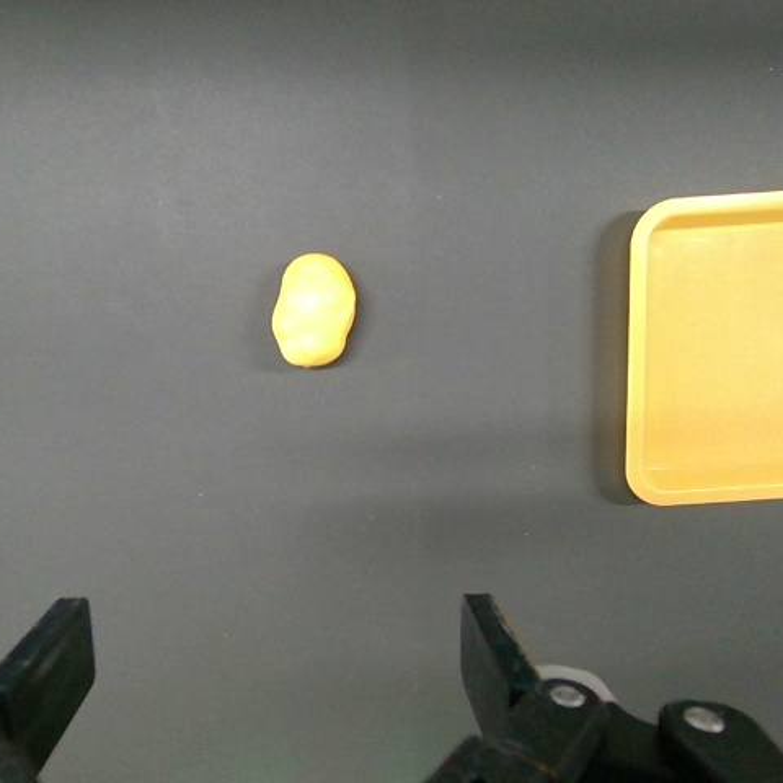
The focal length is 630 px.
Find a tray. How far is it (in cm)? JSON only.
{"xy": [731, 278], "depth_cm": 54.1}
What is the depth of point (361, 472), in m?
0.580
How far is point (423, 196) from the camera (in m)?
0.537
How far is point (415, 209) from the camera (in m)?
0.539
